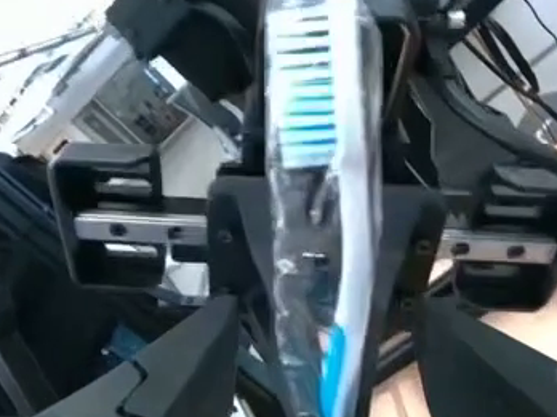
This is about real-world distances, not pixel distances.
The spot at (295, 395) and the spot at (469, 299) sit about 10.9 cm from each other.
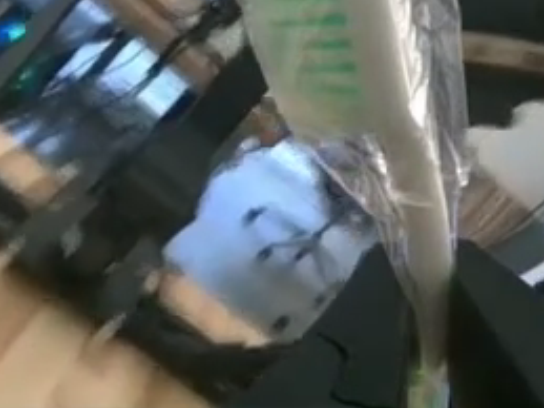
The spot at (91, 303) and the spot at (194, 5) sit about 174.1 cm from each other.
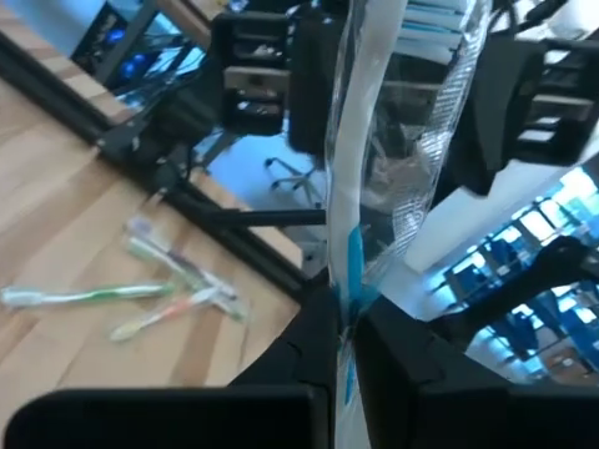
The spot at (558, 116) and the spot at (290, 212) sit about 48.3 cm from each other.
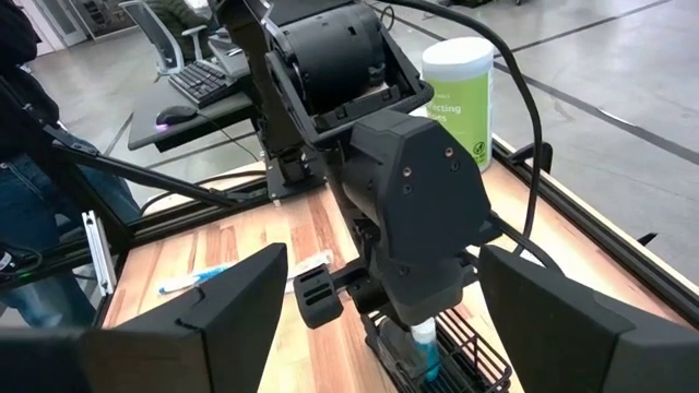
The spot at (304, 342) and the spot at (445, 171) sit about 36.2 cm from each other.
